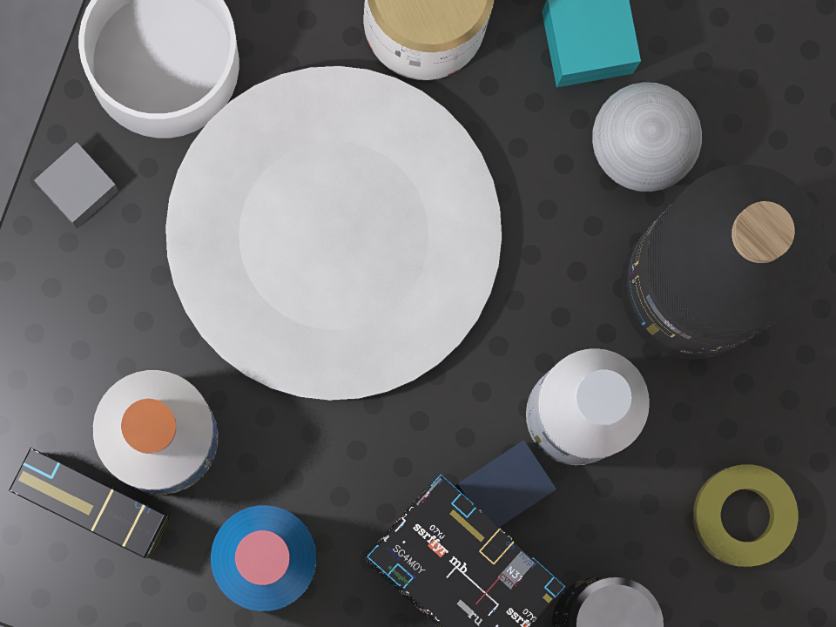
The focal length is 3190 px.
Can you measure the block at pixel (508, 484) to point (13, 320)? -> 31 cm
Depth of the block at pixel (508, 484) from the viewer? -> 188 cm
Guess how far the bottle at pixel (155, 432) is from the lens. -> 176 cm
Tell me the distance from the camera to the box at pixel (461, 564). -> 174 cm
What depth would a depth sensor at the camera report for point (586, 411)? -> 173 cm
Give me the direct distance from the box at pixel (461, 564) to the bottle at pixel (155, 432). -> 18 cm
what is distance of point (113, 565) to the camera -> 190 cm
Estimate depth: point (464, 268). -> 191 cm
